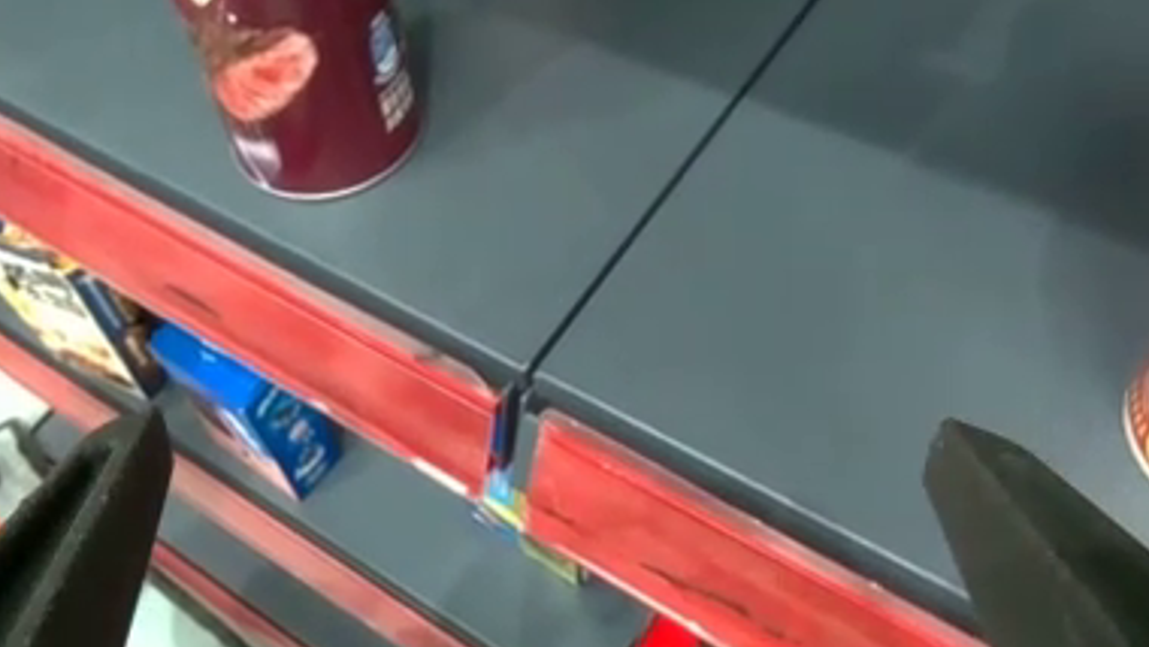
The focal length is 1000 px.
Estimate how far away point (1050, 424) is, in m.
0.26
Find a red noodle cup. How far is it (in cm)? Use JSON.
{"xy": [285, 4], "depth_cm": 26.6}
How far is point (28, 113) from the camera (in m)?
0.37
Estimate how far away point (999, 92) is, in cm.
31.6
